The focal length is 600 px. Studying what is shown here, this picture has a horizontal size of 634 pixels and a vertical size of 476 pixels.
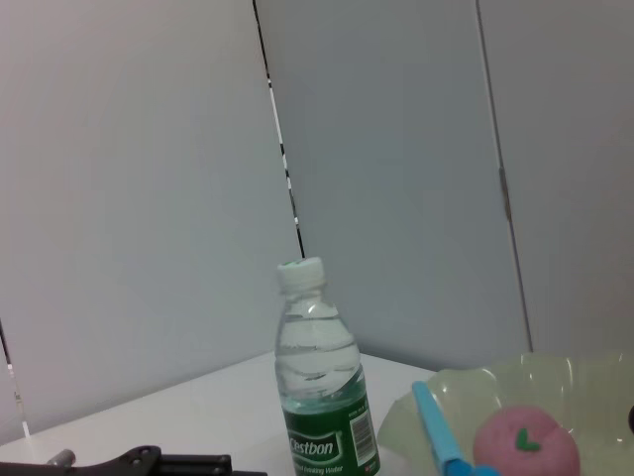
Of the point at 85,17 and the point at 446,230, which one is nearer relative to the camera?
the point at 446,230

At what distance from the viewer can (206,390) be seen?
745mm

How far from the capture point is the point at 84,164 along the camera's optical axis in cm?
73.3

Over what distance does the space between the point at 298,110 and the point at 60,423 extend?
0.495 meters

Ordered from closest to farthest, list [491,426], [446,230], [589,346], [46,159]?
[491,426] → [589,346] → [446,230] → [46,159]

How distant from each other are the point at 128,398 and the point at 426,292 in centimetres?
40.4

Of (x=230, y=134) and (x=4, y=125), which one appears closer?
(x=4, y=125)

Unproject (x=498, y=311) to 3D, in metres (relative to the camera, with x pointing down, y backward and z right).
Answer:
(0.070, -0.582, 0.169)

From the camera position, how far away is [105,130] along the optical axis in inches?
29.33

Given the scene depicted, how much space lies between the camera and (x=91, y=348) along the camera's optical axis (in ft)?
2.445

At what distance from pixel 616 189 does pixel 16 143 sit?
62.5cm

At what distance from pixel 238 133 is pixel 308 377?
51.6cm

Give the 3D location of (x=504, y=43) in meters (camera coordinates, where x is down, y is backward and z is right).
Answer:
(-0.165, -0.509, 0.152)

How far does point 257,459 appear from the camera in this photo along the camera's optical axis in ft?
1.728

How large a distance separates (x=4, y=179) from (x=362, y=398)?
51.5 centimetres

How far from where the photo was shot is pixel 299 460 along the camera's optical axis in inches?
15.85

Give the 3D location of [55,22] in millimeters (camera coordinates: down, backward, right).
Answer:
(-257, -715, -316)

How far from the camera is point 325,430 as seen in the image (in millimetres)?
388

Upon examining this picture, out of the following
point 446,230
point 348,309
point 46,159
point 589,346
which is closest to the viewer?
point 589,346

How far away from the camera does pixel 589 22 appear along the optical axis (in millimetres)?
443

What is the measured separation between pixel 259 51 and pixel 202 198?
226mm

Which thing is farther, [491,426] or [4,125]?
[4,125]

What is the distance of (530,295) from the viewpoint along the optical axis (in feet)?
1.785
